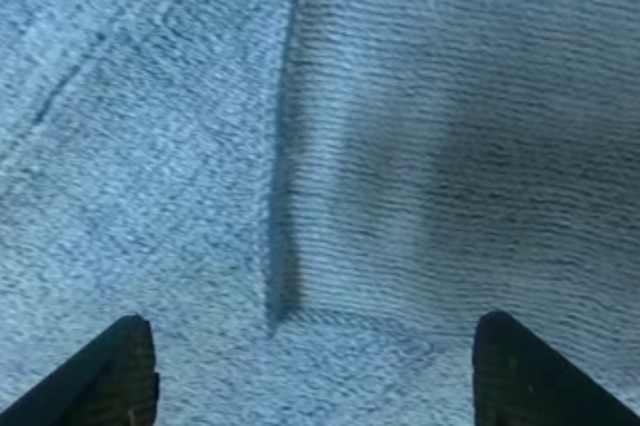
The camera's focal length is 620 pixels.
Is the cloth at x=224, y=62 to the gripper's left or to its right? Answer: left
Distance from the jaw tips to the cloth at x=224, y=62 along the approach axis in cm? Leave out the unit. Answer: 6.5
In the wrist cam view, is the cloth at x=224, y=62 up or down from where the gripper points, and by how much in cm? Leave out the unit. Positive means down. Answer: -2.6
